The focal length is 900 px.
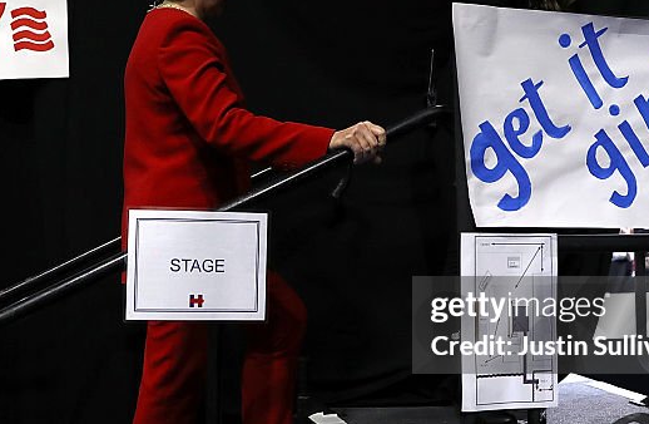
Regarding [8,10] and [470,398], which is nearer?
[470,398]

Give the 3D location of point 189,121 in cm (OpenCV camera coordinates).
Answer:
(-30, -20, 197)

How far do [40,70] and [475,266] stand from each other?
159 cm

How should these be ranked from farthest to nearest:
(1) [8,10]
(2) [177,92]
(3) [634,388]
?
(3) [634,388]
(1) [8,10]
(2) [177,92]

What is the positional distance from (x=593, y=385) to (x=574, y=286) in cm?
54

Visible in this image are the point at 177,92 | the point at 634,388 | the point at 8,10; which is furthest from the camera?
the point at 634,388

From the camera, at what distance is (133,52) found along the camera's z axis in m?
2.03

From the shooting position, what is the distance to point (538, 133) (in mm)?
1791

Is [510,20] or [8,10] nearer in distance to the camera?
[510,20]

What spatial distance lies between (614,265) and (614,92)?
10864 mm

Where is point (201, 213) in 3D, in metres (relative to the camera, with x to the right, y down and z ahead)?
(-0.24, 0.00, 1.73)

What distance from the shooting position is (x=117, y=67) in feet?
9.10

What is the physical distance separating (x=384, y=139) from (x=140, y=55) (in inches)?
22.9

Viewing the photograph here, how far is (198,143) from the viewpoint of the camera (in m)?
2.03

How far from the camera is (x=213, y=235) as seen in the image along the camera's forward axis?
174 centimetres

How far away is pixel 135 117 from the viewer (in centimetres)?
204

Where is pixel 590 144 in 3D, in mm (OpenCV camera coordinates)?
(532, -135, 1820)

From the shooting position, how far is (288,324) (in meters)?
2.29

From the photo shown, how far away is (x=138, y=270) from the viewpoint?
169 cm

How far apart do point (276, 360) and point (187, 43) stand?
32.8 inches

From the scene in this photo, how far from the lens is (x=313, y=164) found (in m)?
2.02

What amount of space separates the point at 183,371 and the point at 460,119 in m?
0.80
